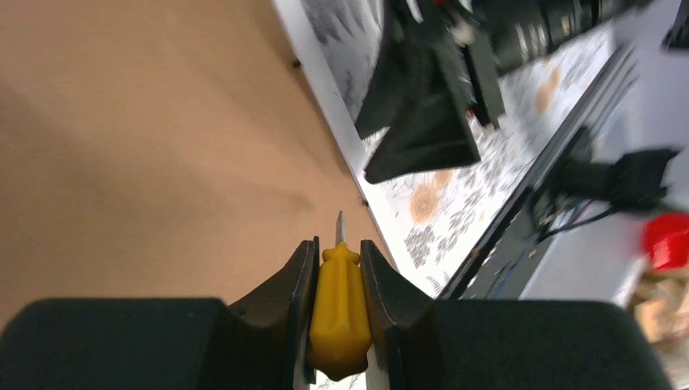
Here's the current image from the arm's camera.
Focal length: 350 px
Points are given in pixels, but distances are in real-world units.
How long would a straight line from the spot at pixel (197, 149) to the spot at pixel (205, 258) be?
69 millimetres
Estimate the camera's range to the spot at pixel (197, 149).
207 millimetres
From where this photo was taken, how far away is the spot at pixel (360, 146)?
278 millimetres
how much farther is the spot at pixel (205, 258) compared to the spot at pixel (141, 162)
29 millimetres
